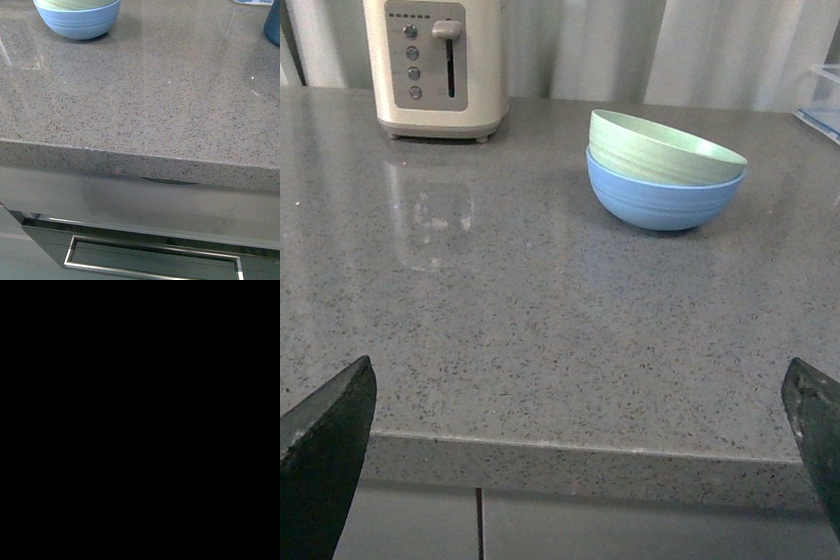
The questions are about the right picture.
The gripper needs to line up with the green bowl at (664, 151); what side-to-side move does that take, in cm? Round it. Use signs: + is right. 9
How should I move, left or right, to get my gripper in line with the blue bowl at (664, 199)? right
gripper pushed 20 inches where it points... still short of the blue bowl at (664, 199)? No
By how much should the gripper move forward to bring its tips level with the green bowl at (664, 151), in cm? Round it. 29
